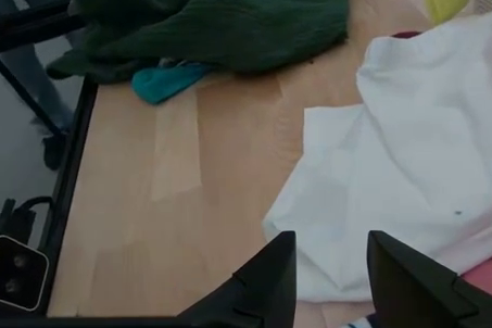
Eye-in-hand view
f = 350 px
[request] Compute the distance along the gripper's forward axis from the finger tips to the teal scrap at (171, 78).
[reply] approximately 29.6 centimetres
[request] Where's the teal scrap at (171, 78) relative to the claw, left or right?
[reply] left
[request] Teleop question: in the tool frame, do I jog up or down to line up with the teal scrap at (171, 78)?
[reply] up
